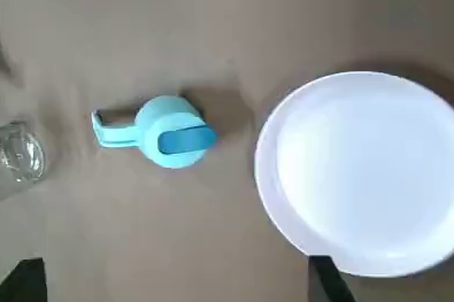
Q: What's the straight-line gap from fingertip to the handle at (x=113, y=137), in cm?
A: 28.2 cm
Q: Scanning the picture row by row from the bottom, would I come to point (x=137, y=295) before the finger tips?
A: Yep
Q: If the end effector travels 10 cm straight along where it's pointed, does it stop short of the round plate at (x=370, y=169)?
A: Yep
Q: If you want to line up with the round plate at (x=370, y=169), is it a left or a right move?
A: Right
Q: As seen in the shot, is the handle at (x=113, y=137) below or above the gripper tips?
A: Above
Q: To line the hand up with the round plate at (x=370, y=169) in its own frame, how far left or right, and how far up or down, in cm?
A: 15.1 cm to the right and 2.8 cm down
